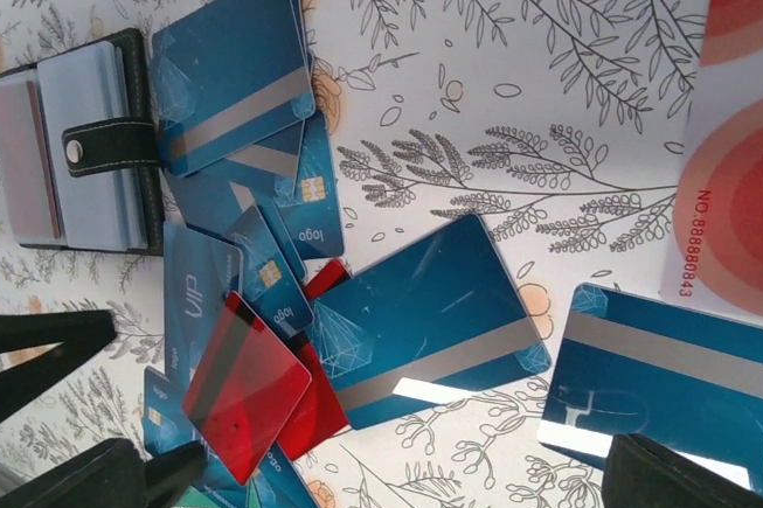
If the camera had to face away from the red credit card near (x=248, y=385), which way would it rotate, left or right? right
Would the test x < width / 2 evaluate to true for the red credit card near (x=248, y=385)? yes
